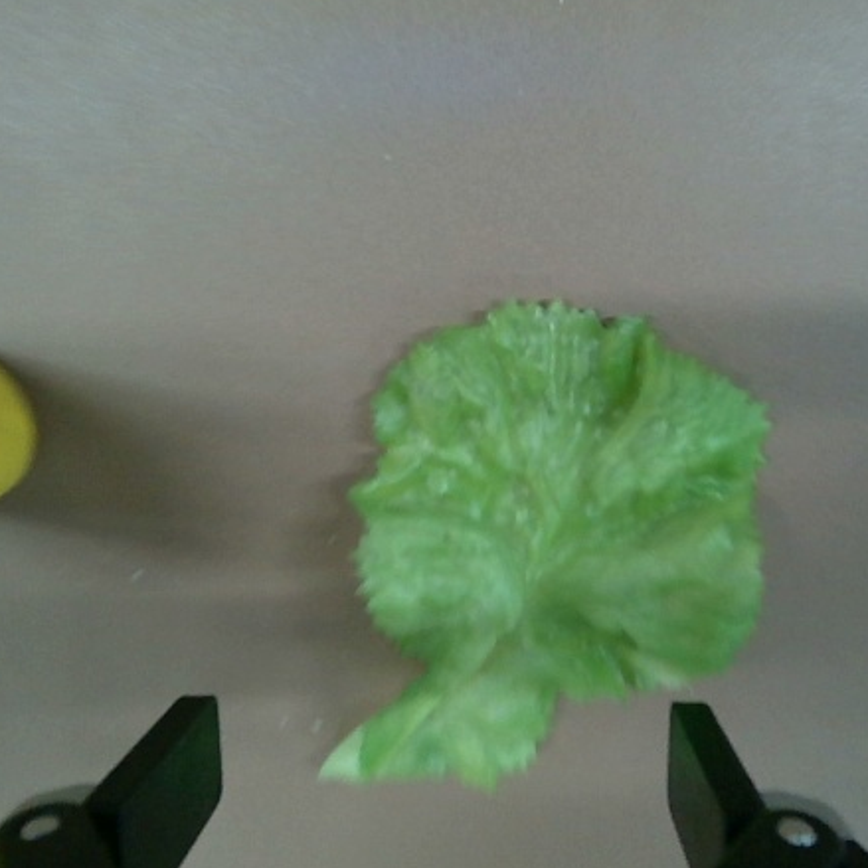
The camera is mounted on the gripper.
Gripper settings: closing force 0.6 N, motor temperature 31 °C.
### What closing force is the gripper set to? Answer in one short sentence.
The gripper's closing force is set to 0.6 N.

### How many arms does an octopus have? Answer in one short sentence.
An octopus has eight arms.

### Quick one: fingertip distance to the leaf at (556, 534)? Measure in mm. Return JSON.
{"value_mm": 67}

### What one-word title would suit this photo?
Leaf

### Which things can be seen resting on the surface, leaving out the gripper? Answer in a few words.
Green leaf, part of a yellow object

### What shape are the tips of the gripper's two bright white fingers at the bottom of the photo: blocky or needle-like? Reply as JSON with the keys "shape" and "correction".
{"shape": "blocky", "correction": "The gripper's fingers are black, not bright white."}

